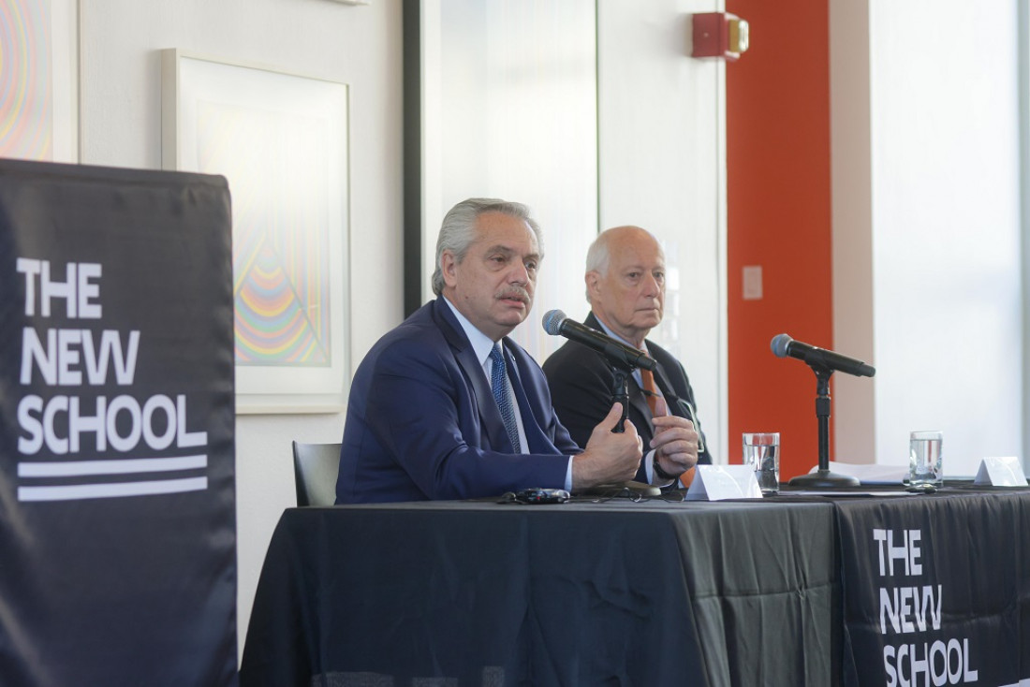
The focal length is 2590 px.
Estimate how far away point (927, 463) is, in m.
5.04
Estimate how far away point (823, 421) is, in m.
5.18
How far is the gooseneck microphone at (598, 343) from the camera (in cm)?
448.1
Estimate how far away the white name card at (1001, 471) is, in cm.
536.6
